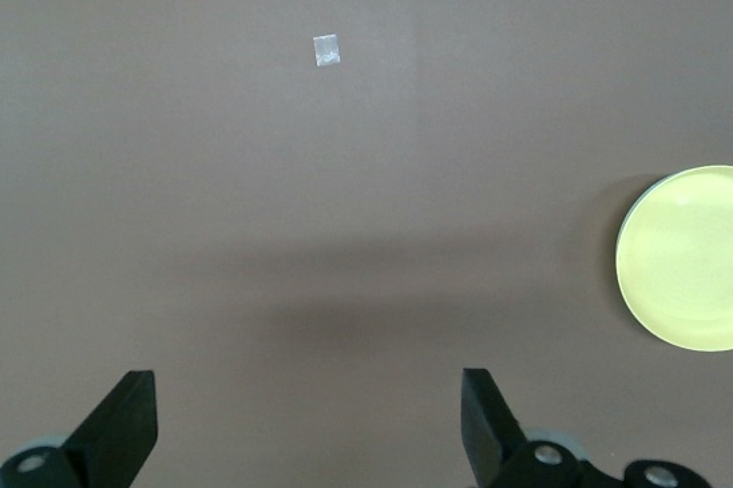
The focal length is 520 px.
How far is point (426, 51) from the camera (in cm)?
52.6
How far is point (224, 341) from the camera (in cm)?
57.4
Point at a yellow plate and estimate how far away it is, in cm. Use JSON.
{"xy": [692, 235], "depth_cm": 53.3}
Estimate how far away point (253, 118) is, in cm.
54.2
